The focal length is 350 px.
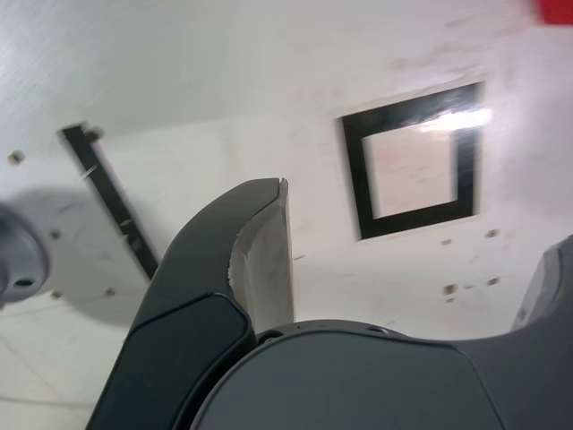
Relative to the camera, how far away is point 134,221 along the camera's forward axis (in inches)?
11.14

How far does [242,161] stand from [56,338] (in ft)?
0.902

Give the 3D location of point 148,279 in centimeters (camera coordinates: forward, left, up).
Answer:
(31.4, 12.2, -5.7)

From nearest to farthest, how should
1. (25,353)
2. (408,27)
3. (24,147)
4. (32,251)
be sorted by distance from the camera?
(408,27) → (24,147) → (32,251) → (25,353)

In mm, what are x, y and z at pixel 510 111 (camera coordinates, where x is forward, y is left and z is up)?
(243, -160, 73)

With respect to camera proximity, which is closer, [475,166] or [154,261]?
[475,166]

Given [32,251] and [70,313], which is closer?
[32,251]

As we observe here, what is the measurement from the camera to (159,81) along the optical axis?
229 millimetres

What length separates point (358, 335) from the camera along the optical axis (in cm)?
6.0

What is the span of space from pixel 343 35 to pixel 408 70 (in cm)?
4.9

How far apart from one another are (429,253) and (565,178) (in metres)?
0.117

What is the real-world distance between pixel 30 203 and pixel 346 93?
256 mm

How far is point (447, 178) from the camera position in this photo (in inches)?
10.58

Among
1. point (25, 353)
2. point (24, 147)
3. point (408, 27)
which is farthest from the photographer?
point (25, 353)

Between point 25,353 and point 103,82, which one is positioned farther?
point 25,353

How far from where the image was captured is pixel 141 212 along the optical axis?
27.9 centimetres

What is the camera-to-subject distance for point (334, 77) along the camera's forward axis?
23.0 cm

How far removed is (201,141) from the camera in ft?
0.820

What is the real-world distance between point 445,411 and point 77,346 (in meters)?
0.405

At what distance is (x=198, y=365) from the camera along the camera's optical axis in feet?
0.199

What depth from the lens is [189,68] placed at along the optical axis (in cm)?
22.5

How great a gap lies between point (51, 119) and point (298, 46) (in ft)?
0.580

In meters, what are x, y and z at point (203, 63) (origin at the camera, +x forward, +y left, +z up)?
(0.224, 0.052, 0.098)
